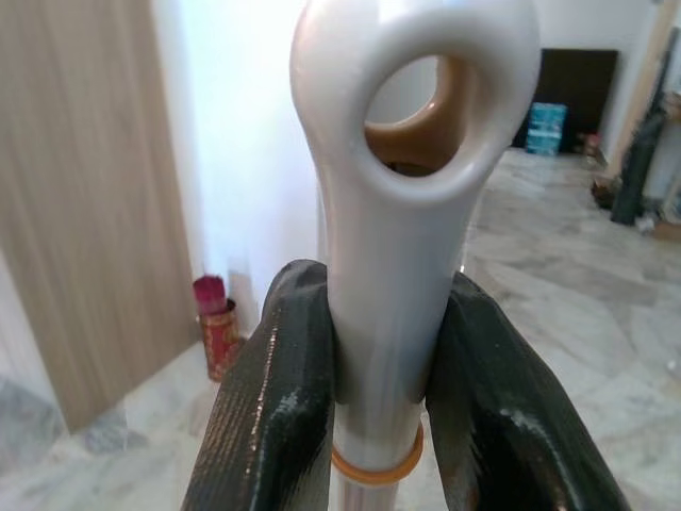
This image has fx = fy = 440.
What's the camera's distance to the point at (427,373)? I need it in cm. 8 centimetres
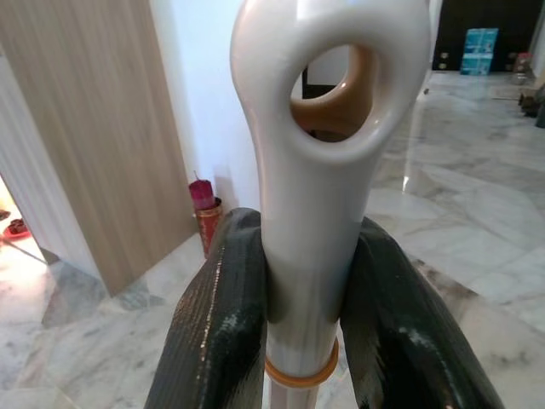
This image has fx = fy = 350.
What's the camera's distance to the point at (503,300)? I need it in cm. 104 centimetres
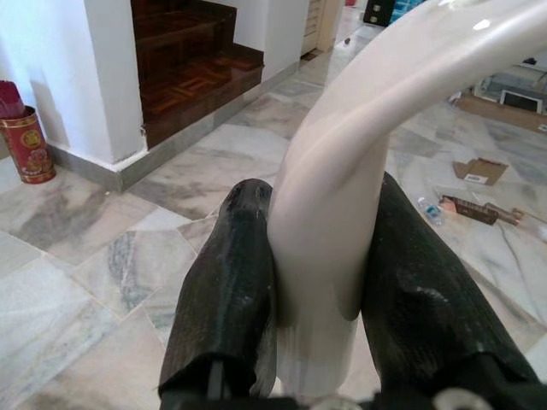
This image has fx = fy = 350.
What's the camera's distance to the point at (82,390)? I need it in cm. 69 centimetres
